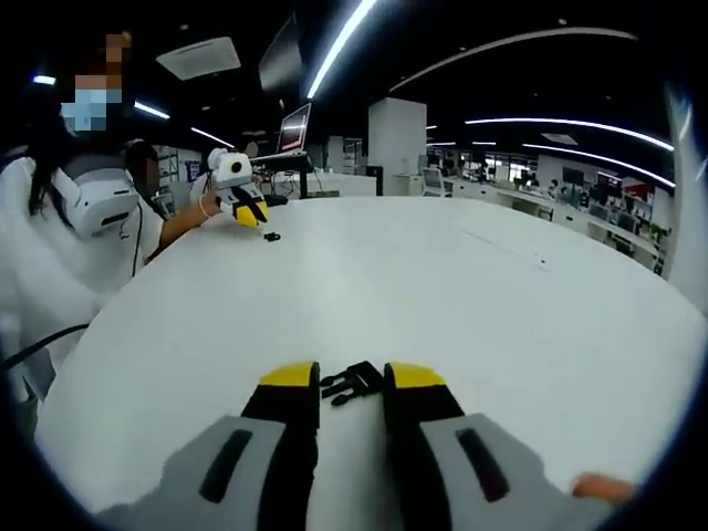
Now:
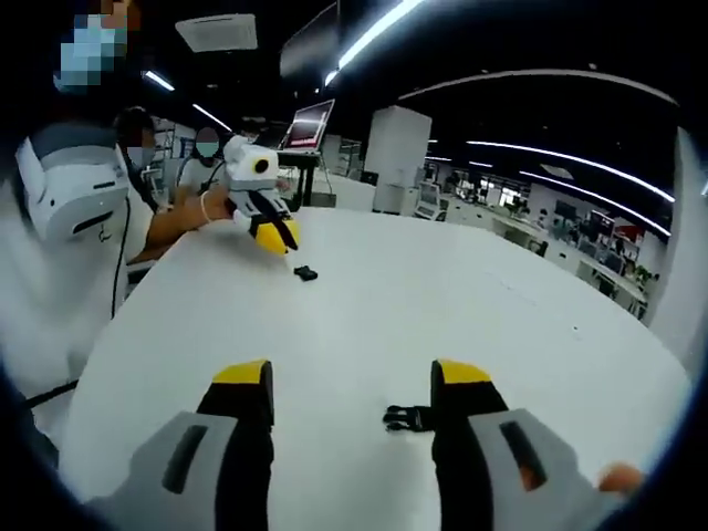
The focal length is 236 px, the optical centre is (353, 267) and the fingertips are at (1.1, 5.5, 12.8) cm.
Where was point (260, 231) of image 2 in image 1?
[239, 213]
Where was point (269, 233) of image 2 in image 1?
[244, 213]
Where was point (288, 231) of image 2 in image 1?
[258, 209]
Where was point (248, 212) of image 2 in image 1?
[229, 202]
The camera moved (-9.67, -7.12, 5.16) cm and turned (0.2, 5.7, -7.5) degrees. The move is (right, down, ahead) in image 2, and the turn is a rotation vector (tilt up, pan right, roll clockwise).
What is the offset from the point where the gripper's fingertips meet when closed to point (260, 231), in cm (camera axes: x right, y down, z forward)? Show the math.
Same point in image 1: (239, 213)
Lens distortion: too large to triangulate
Depth ≈ 29.0 cm
Right of the camera ≈ -12.2 cm
Down from the camera ≈ -4.6 cm
From the fingertips = (right, down, depth) - fingertips = (-12.2, -4.6, 29.0) - (1.1, 5.5, 12.8) = (-13.3, -10.1, 16.2) cm
Between the fingers? no
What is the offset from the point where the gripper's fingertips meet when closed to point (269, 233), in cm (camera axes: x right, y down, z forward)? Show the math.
Same point in image 1: (244, 213)
Lens distortion: too large to triangulate
Depth ≈ 29.1 cm
Right of the camera ≈ -10.9 cm
Down from the camera ≈ -4.3 cm
From the fingertips = (right, down, depth) - fingertips = (-10.9, -4.3, 29.1) - (1.1, 5.5, 12.8) = (-12.0, -9.8, 16.3) cm
Between the fingers? no
